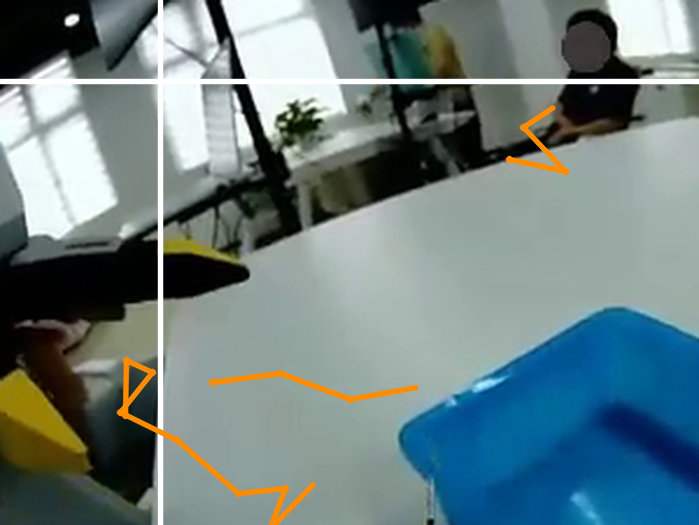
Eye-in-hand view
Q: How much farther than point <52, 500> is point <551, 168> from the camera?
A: 19.8 inches
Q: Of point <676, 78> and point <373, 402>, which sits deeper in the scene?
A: Point <676, 78>
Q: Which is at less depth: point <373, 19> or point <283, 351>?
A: Point <283, 351>
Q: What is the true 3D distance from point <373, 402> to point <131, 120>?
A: 162.3 inches
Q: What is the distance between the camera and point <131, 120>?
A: 146.9 inches
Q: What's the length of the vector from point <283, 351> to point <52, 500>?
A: 8.8 inches
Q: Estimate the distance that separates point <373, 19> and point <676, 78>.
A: 72.5 inches
